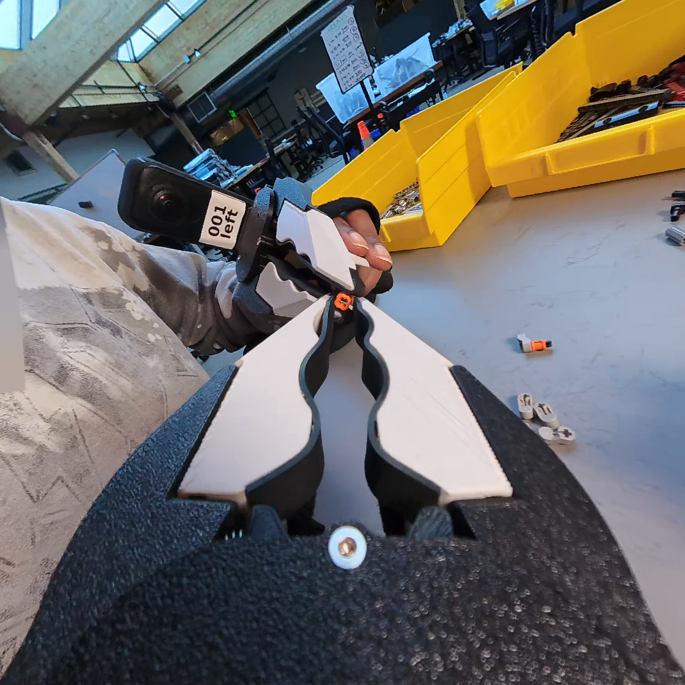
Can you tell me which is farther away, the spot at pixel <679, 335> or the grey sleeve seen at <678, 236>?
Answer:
grey sleeve seen at <678, 236>
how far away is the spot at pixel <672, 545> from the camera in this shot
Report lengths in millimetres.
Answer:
124
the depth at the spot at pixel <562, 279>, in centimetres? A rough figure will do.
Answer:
25
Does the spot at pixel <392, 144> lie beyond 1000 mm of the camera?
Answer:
no
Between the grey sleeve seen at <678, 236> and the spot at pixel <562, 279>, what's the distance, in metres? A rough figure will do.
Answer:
0.07
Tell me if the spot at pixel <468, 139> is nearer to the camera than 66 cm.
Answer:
yes
